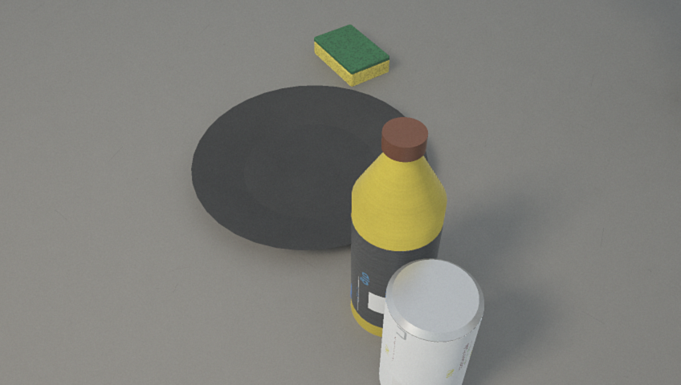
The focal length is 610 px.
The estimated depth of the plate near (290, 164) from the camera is 665 mm.
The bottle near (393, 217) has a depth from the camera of 419 mm.
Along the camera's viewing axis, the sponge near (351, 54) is 768 mm out.
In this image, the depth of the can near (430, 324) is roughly 395 mm.
